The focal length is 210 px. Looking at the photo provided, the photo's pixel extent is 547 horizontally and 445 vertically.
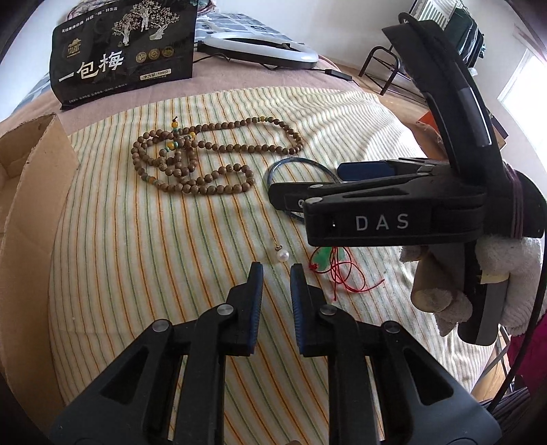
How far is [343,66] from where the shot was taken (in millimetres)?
1527

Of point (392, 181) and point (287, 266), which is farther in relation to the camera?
point (287, 266)

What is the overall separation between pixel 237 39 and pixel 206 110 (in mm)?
362

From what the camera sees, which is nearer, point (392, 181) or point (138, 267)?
point (392, 181)

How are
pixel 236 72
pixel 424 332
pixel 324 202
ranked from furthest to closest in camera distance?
1. pixel 236 72
2. pixel 424 332
3. pixel 324 202

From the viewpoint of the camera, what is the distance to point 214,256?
131mm

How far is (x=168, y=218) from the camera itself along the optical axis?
0.445 feet

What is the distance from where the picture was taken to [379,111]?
1.037 ft

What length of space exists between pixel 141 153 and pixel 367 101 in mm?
370

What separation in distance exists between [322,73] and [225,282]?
1.432ft

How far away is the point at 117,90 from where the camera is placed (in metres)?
0.200

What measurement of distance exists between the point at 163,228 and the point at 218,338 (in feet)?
0.327

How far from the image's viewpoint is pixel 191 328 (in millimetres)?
63

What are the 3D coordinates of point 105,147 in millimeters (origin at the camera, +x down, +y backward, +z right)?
(-68, -150, -167)

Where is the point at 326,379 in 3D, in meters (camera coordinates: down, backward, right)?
(0.109, -0.106, 0.035)

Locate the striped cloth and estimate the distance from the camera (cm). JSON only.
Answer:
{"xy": [136, 239], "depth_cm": 12.2}

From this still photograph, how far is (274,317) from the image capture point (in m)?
0.122

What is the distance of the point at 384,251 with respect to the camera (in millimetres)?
168

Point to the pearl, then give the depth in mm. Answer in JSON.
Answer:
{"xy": [282, 255], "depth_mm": 141}
